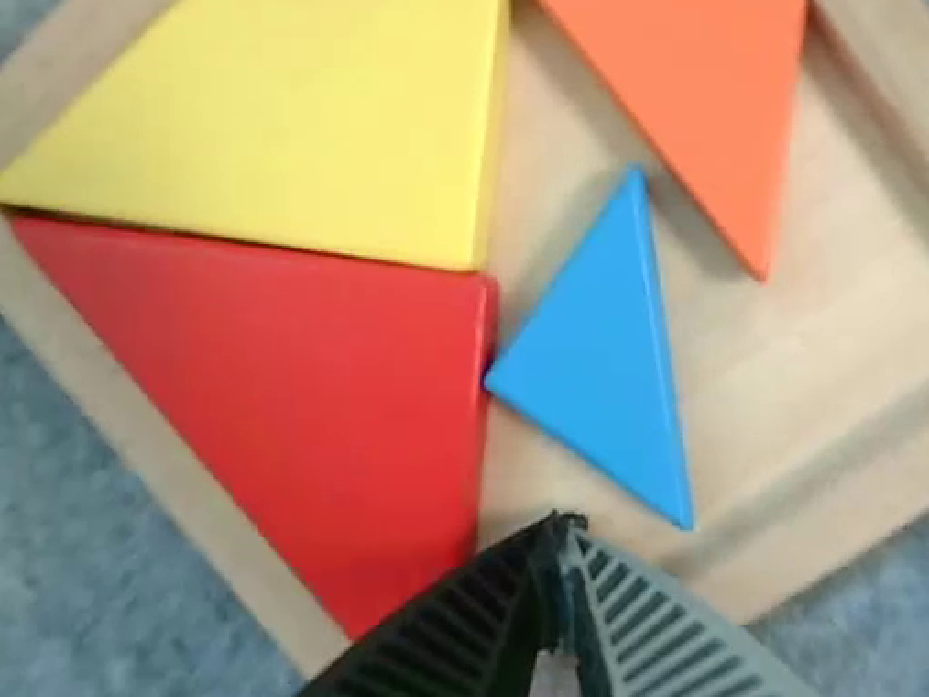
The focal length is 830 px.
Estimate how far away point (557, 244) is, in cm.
11.5
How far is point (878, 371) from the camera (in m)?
0.11
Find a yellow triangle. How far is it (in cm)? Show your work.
Location: (312, 109)
Edges: (80, 92), (489, 126)
Apparent size = √((489 - 80)² + (126 - 92)²) = 410 px
Physical size ≈ 5.7 cm
Distance = focal length · physical size / apparent size = 830 · 5.7 / 410 = 11.5 cm
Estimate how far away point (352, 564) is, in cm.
11.9
